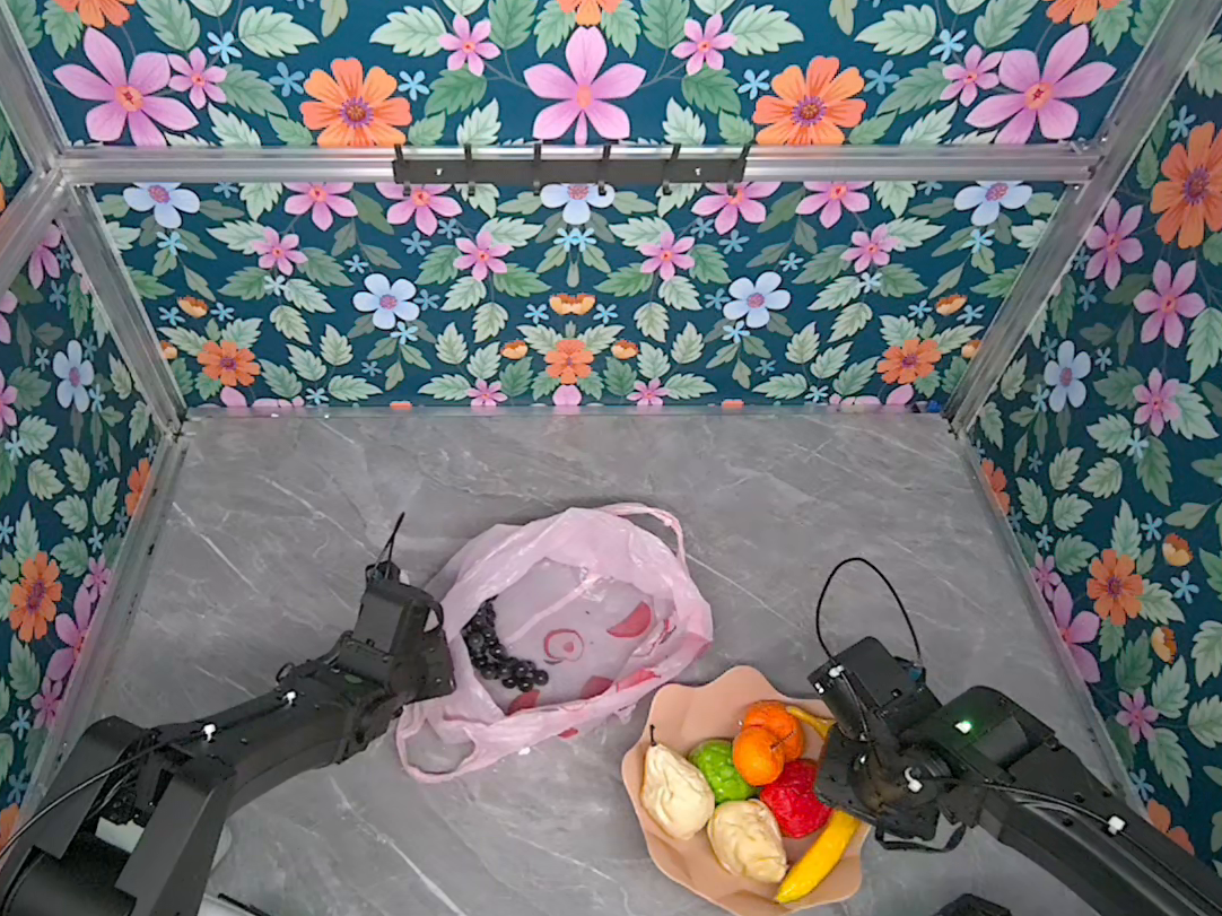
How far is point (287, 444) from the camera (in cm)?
120.3
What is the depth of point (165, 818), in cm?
45.3
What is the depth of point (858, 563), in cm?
70.6
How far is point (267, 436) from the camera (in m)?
1.218
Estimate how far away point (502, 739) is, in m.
0.841
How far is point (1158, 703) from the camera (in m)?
0.903
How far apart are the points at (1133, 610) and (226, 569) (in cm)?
108.0
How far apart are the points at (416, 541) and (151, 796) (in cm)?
60.7
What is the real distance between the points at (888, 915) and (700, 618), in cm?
33.7
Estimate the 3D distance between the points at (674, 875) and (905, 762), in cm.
29.1
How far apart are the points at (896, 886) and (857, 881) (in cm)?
8.9
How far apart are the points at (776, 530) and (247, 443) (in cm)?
75.4
